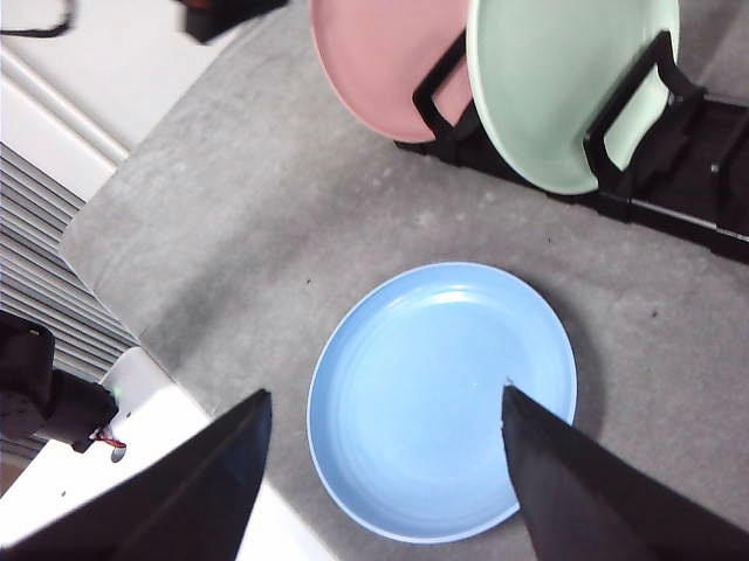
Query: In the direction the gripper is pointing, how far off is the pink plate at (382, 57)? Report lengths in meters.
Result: ~0.418 m
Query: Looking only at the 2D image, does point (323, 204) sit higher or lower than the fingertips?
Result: higher
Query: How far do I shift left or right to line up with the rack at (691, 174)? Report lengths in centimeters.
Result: right 22.0 cm
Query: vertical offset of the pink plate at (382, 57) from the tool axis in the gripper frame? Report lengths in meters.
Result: up 0.086 m
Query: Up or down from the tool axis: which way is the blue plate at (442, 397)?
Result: down
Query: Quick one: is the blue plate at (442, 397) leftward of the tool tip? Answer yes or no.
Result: no
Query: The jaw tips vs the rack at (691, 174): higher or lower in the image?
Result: lower
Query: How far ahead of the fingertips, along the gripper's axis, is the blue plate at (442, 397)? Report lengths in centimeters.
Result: ~22.0 cm
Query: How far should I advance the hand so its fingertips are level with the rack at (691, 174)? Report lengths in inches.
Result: ~11.0 in
